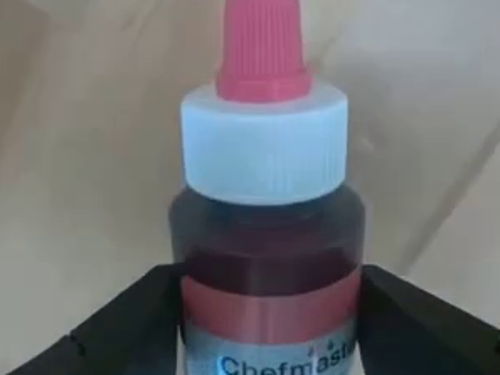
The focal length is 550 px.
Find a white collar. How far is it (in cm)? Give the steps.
Position in the image: (265, 150)
Edge pixels: (183, 146), (346, 141)
Apparent size = sqrt((346 - 183)^2 + (146 - 141)^2) = 163 px
True size: about 2.7 cm
Depth = focal length * true size / apparent size = 550 * 2.7 / 163 = 9.1 cm
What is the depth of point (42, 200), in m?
0.120
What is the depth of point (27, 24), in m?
0.108
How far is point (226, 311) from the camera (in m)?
0.089
